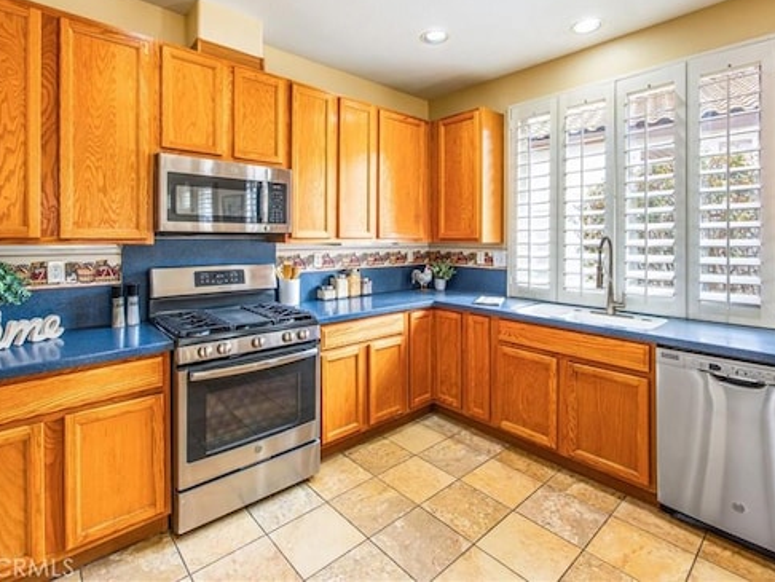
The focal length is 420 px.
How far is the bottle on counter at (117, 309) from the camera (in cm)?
216.2
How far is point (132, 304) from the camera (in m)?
2.201
